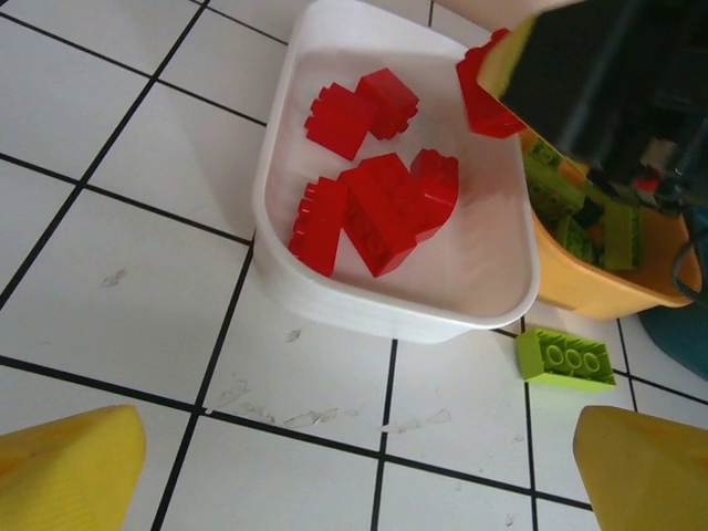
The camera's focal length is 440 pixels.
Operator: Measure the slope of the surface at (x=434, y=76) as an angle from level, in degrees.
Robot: 82°
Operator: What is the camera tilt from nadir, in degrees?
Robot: 37°
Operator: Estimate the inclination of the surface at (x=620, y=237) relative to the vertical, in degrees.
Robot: 39°
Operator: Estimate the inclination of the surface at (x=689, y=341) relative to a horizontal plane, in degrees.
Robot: 86°
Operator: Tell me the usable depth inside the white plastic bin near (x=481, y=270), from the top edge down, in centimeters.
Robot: 7 cm
